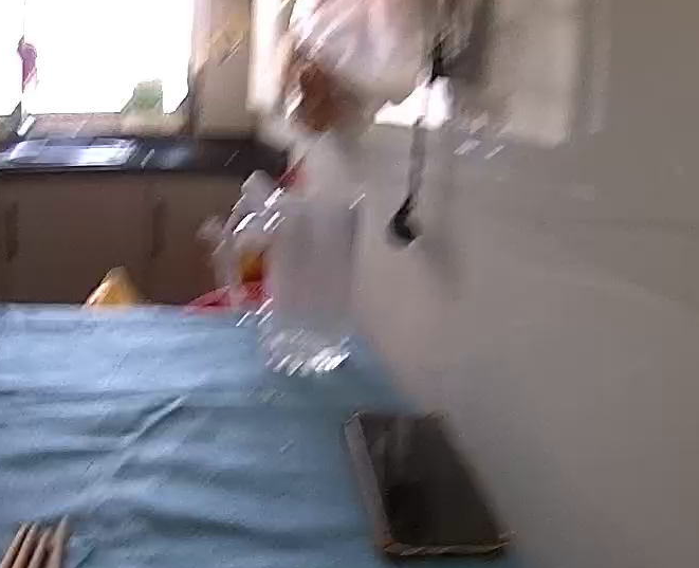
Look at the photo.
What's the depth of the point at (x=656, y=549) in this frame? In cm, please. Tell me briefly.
The camera is 38.6 cm from the point at (x=656, y=549).
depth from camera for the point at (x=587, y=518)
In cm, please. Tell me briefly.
46.5 cm from the camera.
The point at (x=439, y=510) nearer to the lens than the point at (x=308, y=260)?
yes
